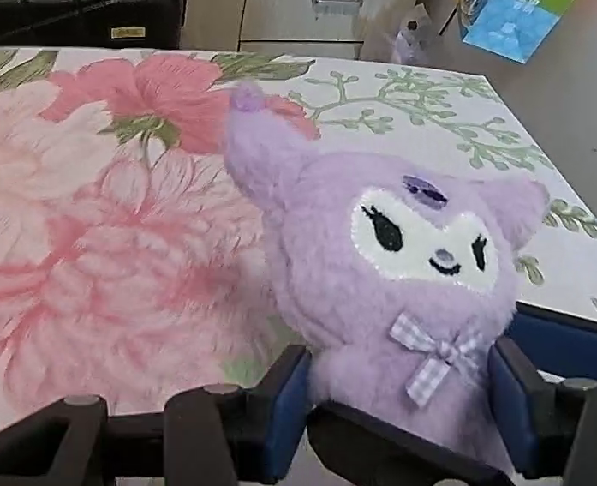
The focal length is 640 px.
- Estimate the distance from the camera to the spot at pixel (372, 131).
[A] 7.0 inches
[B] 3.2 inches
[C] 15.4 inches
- [C]
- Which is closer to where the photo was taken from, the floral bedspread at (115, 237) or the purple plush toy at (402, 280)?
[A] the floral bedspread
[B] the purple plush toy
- [B]
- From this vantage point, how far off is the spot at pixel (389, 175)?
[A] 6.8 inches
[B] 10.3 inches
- [A]
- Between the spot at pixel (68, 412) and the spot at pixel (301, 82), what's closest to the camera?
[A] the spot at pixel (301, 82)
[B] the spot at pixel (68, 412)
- [B]
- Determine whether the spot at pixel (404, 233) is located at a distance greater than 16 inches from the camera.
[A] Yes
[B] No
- [B]
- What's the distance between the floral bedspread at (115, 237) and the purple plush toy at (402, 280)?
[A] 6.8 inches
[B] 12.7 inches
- [A]
